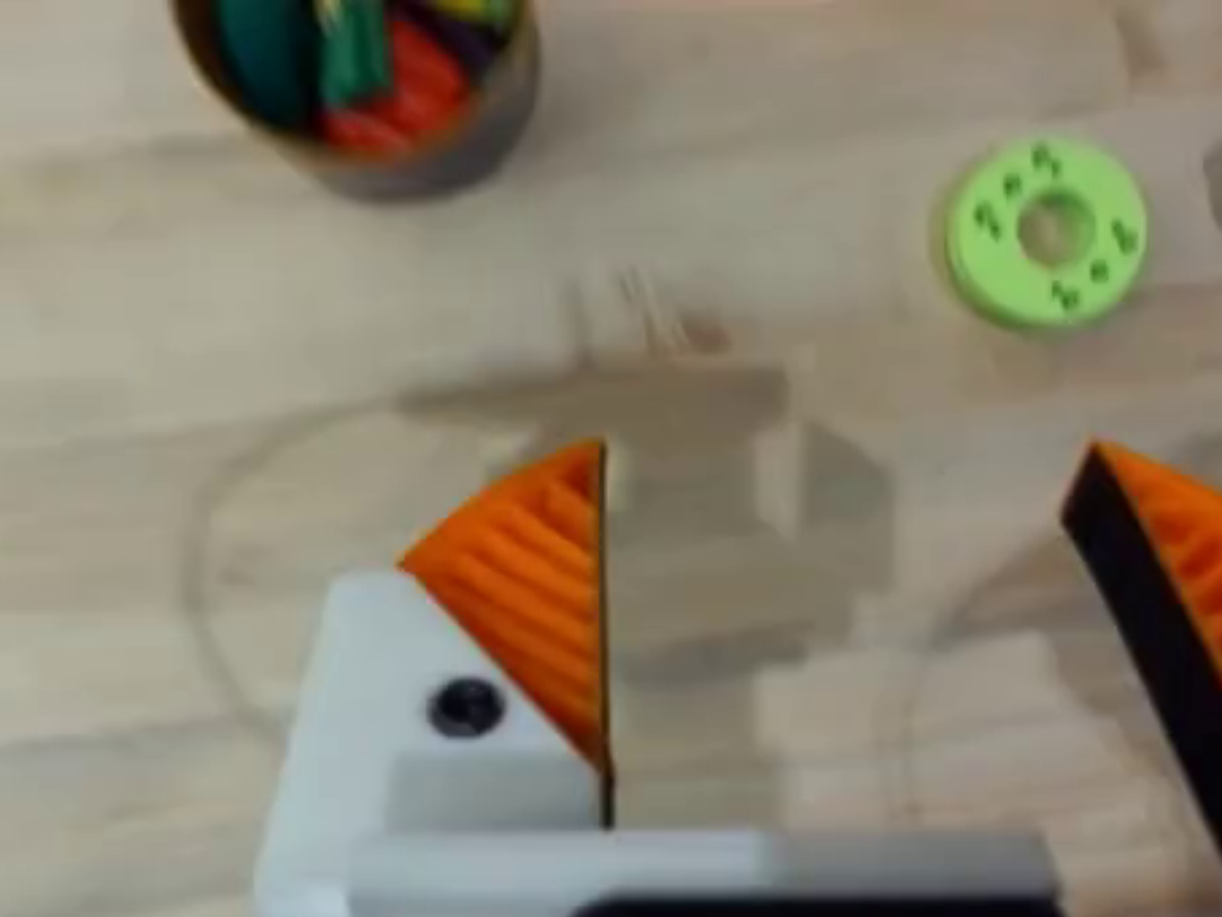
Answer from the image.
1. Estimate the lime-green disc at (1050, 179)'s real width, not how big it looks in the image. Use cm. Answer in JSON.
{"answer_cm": 9}
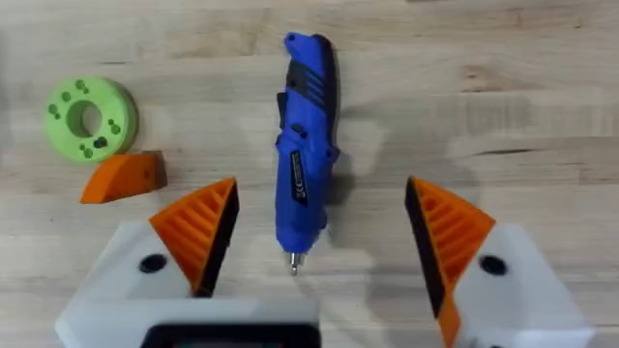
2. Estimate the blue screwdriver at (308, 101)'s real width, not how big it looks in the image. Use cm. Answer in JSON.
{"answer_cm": 6}
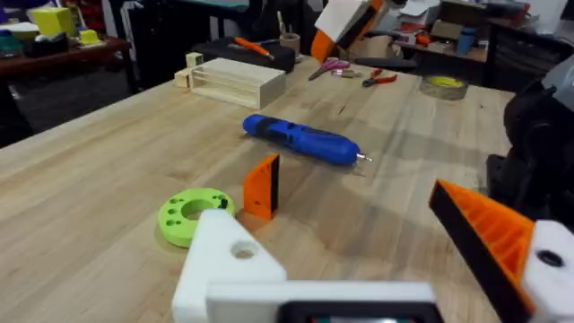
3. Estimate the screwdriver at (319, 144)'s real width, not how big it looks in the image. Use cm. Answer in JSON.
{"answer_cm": 4}
